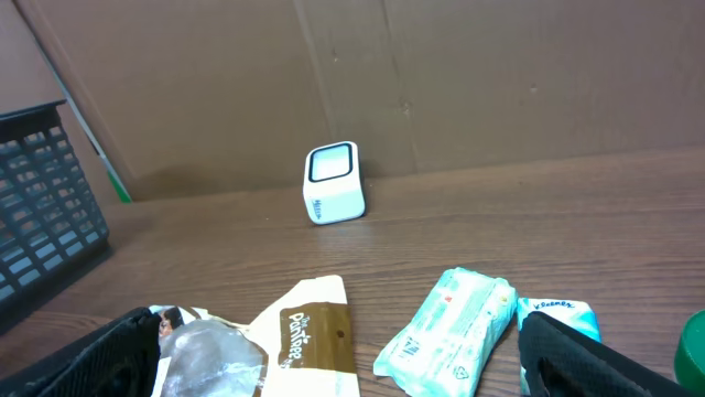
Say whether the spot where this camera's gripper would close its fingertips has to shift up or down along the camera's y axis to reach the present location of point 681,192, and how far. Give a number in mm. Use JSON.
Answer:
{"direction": "up", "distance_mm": 39}

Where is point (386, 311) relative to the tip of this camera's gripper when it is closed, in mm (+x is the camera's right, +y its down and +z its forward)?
(37, 79, 260)

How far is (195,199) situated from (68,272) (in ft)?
0.993

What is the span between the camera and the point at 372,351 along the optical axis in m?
0.315

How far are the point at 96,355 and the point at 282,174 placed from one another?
726mm

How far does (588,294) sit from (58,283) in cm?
74.0

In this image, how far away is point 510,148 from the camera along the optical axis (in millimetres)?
578

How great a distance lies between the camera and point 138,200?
1055mm

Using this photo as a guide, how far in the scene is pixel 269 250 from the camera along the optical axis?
528 millimetres

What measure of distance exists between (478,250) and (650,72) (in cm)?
34.2

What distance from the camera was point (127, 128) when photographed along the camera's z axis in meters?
0.919

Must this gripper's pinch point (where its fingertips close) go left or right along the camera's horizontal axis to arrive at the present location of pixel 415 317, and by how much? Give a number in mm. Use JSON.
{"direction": "right", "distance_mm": 58}

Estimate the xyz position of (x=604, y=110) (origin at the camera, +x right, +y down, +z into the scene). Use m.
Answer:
(0.364, -0.122, 0.505)

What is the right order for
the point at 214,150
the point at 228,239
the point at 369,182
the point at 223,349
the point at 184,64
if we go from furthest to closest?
the point at 214,150 > the point at 184,64 > the point at 369,182 > the point at 228,239 > the point at 223,349

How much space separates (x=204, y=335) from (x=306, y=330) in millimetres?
88

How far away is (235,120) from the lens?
2.502ft

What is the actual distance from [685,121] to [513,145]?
0.212 metres

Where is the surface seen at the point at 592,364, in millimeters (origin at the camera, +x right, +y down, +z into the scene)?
(47, 32, 68)

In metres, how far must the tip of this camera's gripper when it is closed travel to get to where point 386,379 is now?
0.224

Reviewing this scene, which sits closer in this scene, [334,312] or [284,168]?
[334,312]

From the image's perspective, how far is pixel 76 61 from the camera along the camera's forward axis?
0.870 m

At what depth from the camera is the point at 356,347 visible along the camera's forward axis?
324 mm

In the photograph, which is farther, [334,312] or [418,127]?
[418,127]

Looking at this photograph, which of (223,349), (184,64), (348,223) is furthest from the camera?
(184,64)

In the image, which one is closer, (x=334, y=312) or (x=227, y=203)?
(x=334, y=312)

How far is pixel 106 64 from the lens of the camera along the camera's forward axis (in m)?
0.834

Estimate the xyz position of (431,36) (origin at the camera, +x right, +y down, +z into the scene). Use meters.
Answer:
(0.125, -0.243, 0.542)
